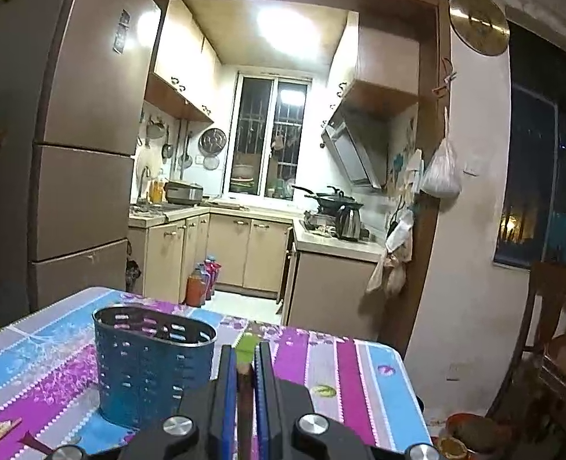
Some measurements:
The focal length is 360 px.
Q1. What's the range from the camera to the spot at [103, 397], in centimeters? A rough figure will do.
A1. About 37 centimeters from the camera.

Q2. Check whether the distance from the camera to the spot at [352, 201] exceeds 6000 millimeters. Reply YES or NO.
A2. NO

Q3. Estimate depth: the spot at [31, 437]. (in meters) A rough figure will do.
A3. Maybe 0.29 meters.

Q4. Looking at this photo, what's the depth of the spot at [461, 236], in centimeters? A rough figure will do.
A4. About 150 centimeters.

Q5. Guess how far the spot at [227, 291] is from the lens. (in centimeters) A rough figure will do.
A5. Roughly 334 centimeters.

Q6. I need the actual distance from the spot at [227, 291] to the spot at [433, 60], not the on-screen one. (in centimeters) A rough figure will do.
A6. Estimated: 266 centimeters.

